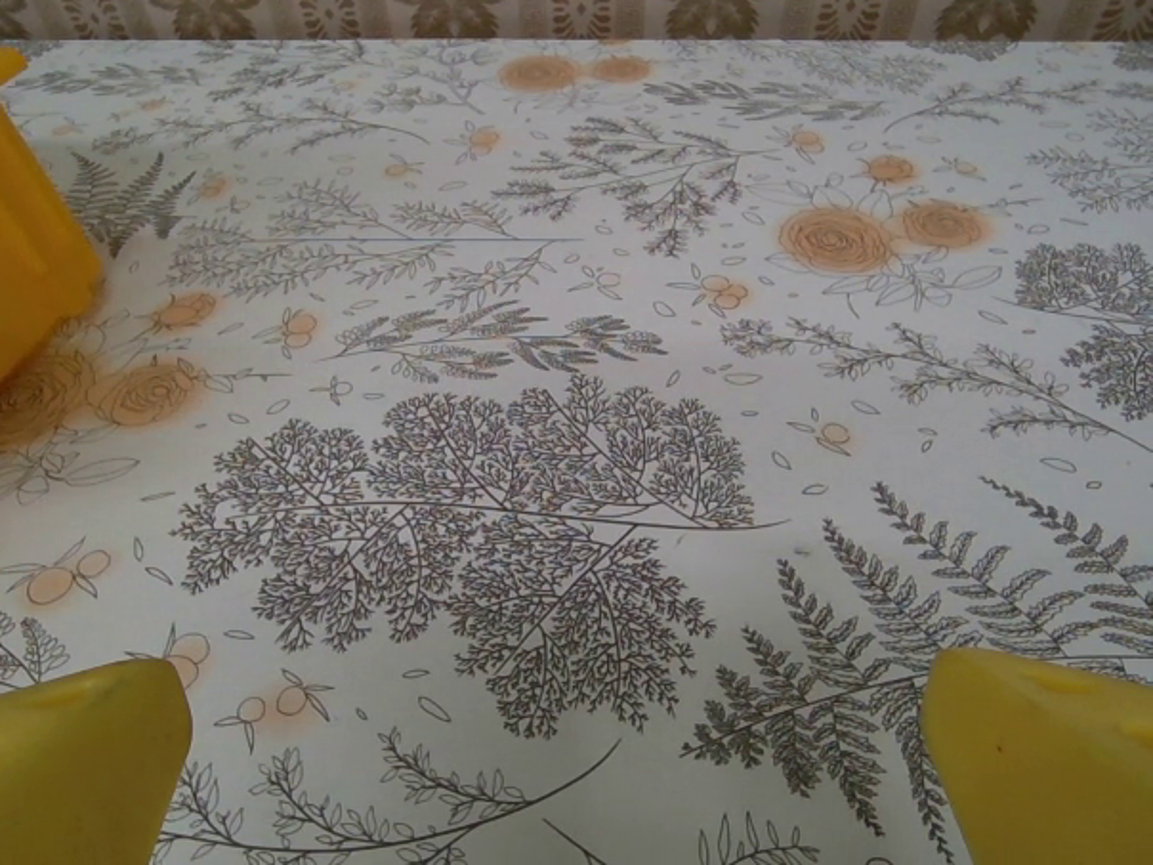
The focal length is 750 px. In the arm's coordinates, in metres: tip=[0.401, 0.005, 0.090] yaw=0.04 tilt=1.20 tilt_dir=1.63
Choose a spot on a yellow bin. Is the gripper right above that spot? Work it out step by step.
Yellow bin: at (14, 262)
Spot straight below the gripper: (574, 843)
Offset right in the picture ≈ -0.155 m
Offset up in the picture ≈ 0.138 m
Picture right, in the arm's axes = (cos(yaw), sin(yaw)) = (cos(0.04), sin(0.04)) = (0.999, 0.040)
Picture up, in the arm's axes = (-sin(yaw), cos(yaw)) = (-0.040, 0.999)
Move = offset right × picture right + offset up × picture up = -0.155 × (0.999, 0.040) + 0.138 × (-0.040, 0.999) = (-0.160, 0.132) m
Target = tip + move = (0.401, 0.005) + (-0.160, 0.132) = (0.241, 0.137) m
Length of the move = √((-0.160)² + 0.132²) = 0.207 m
Lined up (within 0.02 m)? 0.207 ≥ 0.02, so no
